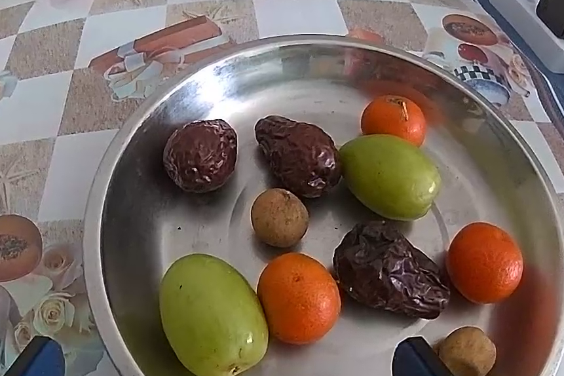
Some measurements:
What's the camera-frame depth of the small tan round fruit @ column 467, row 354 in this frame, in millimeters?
143mm
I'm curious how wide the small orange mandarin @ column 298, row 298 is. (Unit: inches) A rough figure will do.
1in
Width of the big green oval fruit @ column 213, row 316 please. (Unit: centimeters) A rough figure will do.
4cm
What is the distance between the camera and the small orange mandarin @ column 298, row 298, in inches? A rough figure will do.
6in
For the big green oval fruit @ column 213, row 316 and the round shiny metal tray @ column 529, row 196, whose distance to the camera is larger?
the round shiny metal tray
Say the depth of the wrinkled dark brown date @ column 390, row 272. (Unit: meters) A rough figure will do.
0.15m
